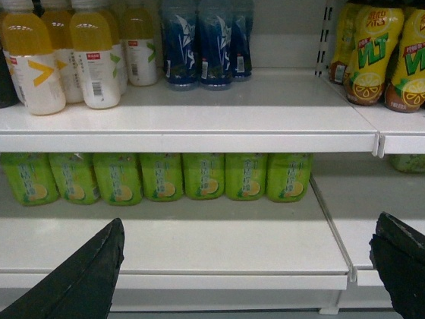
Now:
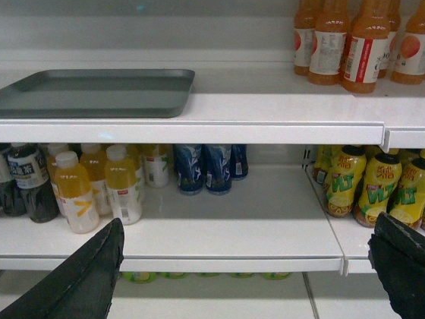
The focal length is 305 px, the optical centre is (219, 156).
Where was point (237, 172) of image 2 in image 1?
[239, 69]
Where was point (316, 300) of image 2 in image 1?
[336, 220]
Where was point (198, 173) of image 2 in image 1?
[191, 60]
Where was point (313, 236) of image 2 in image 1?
[337, 118]
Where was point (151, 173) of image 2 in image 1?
[134, 64]
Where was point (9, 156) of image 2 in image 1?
out of view
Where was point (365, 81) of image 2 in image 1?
out of view
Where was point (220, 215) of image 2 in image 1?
[218, 103]
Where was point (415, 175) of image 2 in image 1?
out of view
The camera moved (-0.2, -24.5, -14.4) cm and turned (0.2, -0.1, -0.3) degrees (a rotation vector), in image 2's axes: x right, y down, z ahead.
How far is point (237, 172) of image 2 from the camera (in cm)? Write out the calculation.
Match in image 1: (239, 69)
Lens distortion: small
With the camera's turn undone = (239, 69) rotated by (-0.2, 0.1, 0.3) degrees = (240, 70)
Parallax in y = 70 - 172 = -102 px
Pixels from centre = 70 - 156 = -86 px
Depth = (focal length × move down - pixels from centre × move ahead) / parallax = (305 × (-24.5) - (-86) × (-14.4)) / (-102) = (-7472.5 - 1238.4) / (-102) = -8710.9 / (-102) = 85.4 cm
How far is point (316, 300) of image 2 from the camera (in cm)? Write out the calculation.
Match in image 1: (336, 220)
Lens distortion: small
With the camera's turn undone = (336, 220) rotated by (-0.2, 0.1, 0.3) degrees = (336, 222)
Parallax in y = 222 - 300 = -78 px
Pixels from centre = 222 - 156 = 66 px
Depth = (focal length × move down - pixels from centre × move ahead) / parallax = (305 × (-24.5) - 66 × (-14.4)) / (-78) = (-7472.5 - (-950.4)) / (-78) = -6522.1 / (-78) = 83.6 cm
